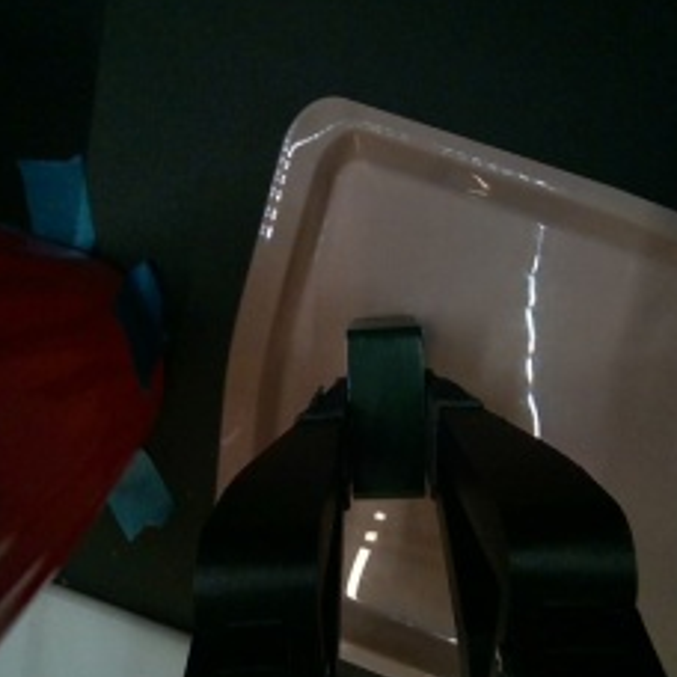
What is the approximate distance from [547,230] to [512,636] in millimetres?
111

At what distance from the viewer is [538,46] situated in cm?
15.0

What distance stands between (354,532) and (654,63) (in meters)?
0.158

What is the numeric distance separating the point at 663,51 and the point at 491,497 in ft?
0.450

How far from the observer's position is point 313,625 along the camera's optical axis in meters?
0.071

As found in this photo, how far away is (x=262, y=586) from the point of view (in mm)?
70

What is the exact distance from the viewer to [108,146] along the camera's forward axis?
0.574 ft

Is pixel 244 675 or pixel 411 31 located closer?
pixel 244 675

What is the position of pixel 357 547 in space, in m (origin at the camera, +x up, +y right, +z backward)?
(-0.059, 0.007, -0.175)

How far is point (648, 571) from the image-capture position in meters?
0.158

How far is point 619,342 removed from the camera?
0.153m

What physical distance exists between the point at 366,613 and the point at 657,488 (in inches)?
4.32

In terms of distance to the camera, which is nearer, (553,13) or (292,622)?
(292,622)

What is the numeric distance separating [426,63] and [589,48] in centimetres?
5.3

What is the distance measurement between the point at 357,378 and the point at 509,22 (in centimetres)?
10.5

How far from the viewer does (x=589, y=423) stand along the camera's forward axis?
15.7 centimetres

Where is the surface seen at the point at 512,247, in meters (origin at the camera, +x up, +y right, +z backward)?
(0.023, 0.059, -0.155)

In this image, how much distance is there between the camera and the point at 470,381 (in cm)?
16.1

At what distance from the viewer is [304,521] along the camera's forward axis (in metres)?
0.078

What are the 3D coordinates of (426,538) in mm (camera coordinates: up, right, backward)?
(-56, 33, -171)

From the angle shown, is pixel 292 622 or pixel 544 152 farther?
pixel 544 152
